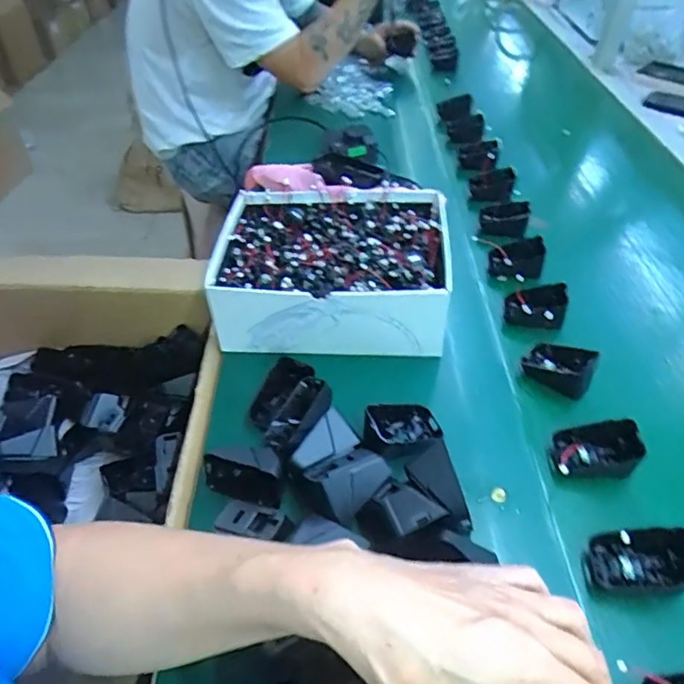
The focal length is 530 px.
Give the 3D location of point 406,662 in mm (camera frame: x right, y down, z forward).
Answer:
(27, 136, 227)

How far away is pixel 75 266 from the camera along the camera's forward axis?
0.861 metres

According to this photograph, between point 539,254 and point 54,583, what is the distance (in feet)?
1.959

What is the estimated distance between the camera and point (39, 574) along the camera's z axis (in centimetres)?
27.2

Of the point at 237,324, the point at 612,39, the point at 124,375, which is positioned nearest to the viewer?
the point at 237,324

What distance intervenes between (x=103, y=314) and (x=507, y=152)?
4.423 feet

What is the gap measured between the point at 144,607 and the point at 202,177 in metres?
1.260

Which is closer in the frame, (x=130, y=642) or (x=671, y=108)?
(x=130, y=642)

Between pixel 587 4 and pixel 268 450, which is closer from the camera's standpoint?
pixel 268 450

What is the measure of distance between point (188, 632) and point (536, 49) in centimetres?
200.0

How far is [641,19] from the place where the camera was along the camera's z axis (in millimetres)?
1260

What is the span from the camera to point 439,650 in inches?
8.98

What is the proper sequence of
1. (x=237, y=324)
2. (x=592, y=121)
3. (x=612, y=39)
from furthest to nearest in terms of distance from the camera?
(x=592, y=121) > (x=612, y=39) > (x=237, y=324)

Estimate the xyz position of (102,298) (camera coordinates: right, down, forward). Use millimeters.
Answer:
(-299, -54, 667)

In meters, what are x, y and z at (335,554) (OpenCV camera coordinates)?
(-0.003, 0.104, 0.262)

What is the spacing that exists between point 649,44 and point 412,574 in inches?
58.55

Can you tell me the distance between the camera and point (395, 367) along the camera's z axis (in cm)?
57.7

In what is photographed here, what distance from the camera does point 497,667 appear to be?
22.5 cm

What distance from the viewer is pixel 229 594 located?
0.261 meters

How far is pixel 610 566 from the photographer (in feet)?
1.356

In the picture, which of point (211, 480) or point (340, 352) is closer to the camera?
point (211, 480)

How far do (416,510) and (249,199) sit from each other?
0.435 meters

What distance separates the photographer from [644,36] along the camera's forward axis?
1.276 m
